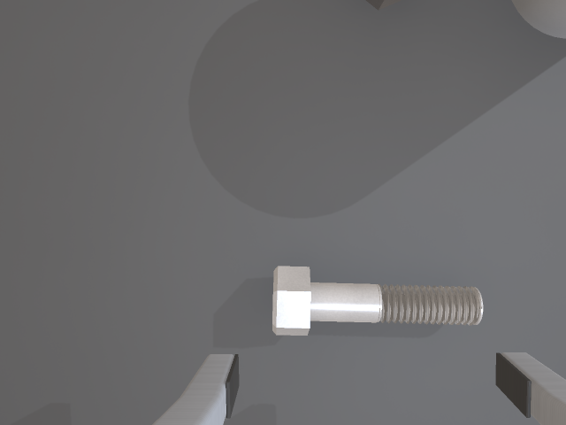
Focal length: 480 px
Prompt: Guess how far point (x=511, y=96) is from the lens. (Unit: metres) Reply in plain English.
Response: Point (x=511, y=96) has a depth from the camera of 0.202 m.

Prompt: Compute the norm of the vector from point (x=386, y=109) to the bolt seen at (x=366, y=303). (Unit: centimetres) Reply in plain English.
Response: distance from point (x=386, y=109) to the bolt seen at (x=366, y=303) is roughly 8.1 cm

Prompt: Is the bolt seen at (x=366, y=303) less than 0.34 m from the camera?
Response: Yes

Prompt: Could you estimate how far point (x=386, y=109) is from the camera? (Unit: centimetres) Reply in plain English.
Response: Point (x=386, y=109) is at a depth of 20.3 cm.

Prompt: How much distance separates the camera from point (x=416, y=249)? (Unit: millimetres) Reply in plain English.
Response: Point (x=416, y=249) has a depth from the camera of 207 mm.

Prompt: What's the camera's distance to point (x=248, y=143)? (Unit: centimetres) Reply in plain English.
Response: In camera coordinates, point (x=248, y=143) has a depth of 20.4 cm.

